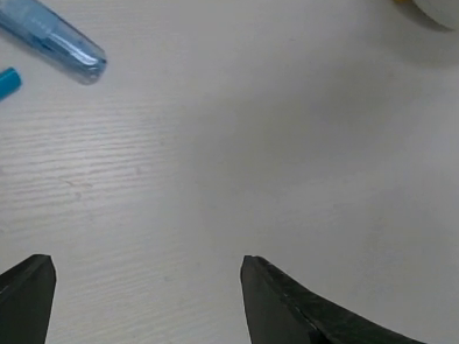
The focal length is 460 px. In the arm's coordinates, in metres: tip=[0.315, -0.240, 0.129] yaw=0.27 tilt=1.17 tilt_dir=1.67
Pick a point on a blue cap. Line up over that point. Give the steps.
Blue cap: at (4, 83)
Spot straight below the gripper: (79, 292)
Offset right in the picture ≈ -0.050 m
Offset up in the picture ≈ 0.113 m
Picture right, in the arm's axes = (cos(yaw), sin(yaw)) = (cos(0.27), sin(0.27)) = (0.964, 0.267)
Picture up, in the arm's axes = (-sin(yaw), cos(yaw)) = (-0.267, 0.964)
Move = offset right × picture right + offset up × picture up = -0.050 × (0.964, 0.267) + 0.113 × (-0.267, 0.964) = (-0.078, 0.096) m
Goal = tip + move = (0.315, -0.240) + (-0.078, 0.096) = (0.237, -0.144) m
Length of the move = √((-0.078)² + 0.096²) = 0.124 m
Lined up already (within 0.02 m)? 0.124 ≥ 0.02, so no
